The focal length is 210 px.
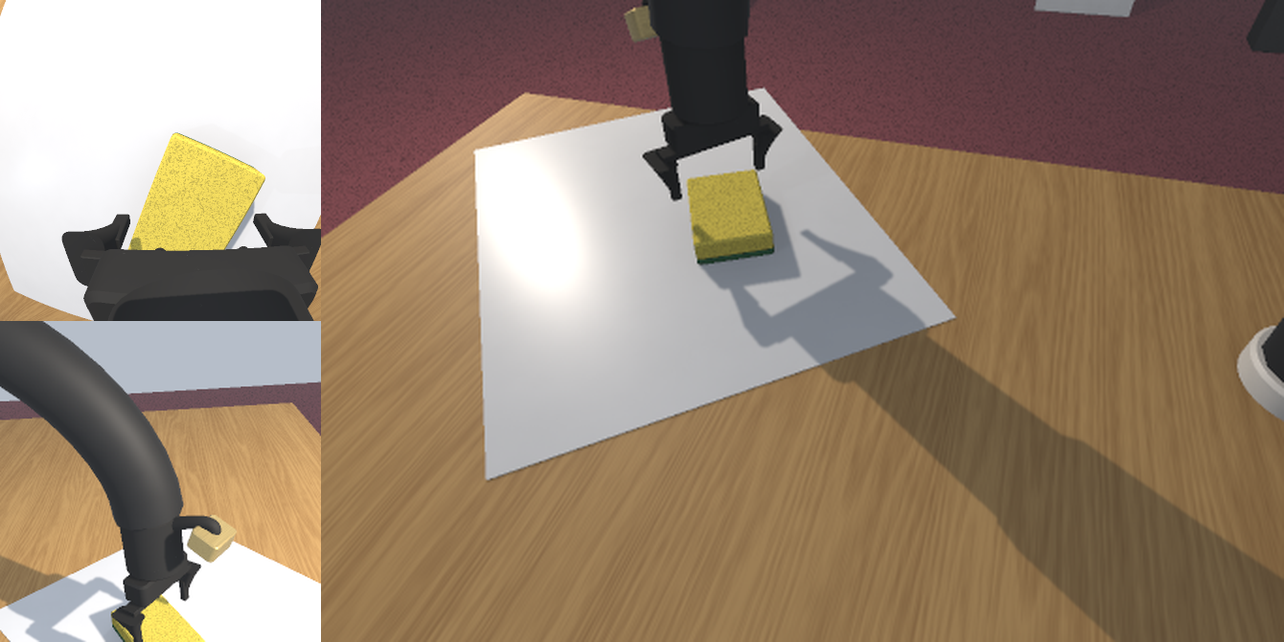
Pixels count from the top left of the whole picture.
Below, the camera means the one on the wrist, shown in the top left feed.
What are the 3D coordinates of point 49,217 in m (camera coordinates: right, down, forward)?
(-0.114, 0.052, 0.184)

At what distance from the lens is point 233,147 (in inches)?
6.05

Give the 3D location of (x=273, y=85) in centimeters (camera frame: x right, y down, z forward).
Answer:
(8.6, -6.3, 14.0)

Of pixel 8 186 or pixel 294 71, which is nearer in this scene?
pixel 294 71

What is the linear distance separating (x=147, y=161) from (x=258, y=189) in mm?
86

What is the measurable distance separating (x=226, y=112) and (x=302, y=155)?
7.6 cm

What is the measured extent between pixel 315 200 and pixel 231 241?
0.305ft

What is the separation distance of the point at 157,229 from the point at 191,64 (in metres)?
0.126

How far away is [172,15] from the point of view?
13.7 cm

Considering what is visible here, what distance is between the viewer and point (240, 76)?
0.142 meters

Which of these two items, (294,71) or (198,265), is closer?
(198,265)

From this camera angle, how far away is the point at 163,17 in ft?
0.454

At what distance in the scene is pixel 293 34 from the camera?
0.420 ft

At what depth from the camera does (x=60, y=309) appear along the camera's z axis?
21.9cm

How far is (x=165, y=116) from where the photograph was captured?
0.507 feet

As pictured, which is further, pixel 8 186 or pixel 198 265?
pixel 8 186

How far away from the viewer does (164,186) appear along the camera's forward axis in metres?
0.139
